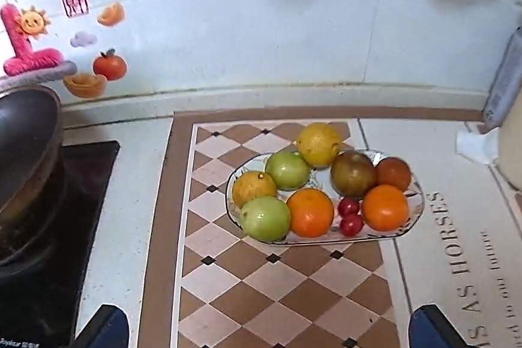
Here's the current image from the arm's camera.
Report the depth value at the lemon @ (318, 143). About 49.0 cm
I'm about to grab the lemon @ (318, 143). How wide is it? About 5.9 cm
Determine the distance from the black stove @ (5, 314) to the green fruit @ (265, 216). About 39.6 cm
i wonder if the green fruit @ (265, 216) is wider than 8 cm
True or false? False
